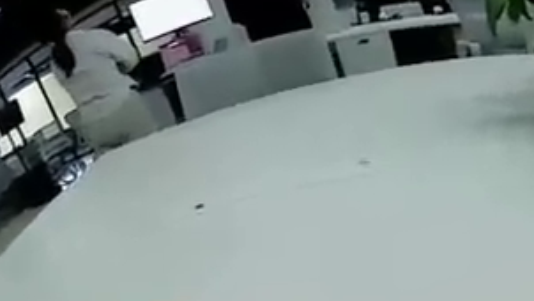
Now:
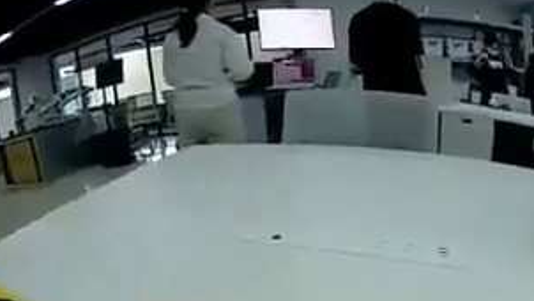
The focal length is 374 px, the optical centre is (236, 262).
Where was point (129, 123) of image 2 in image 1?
[44, 156]
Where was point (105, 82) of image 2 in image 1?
[7, 127]
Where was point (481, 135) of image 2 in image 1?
[380, 49]
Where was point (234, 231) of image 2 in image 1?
[157, 215]
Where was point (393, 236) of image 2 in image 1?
[309, 164]
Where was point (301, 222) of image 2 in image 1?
[220, 184]
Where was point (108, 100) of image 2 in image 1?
[17, 142]
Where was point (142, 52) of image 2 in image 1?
[33, 85]
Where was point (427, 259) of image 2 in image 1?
[348, 173]
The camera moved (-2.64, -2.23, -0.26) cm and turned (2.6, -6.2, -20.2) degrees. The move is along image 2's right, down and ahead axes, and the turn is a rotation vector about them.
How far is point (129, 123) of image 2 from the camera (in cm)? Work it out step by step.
Match in image 1: (44, 156)
Lens distortion: too large to triangulate
Estimated depth ~ 413.6 cm
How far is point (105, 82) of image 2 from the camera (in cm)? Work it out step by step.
Match in image 1: (7, 127)
Lens distortion: too large to triangulate
Estimated depth ~ 345.6 cm
